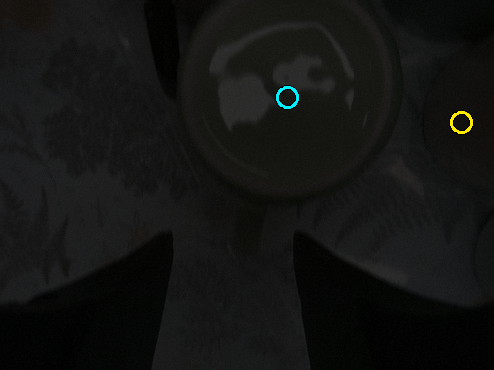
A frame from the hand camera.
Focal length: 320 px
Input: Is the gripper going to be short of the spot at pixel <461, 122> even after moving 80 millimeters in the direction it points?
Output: no
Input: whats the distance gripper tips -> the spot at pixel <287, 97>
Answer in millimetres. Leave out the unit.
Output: 70
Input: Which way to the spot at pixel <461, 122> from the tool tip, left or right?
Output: right
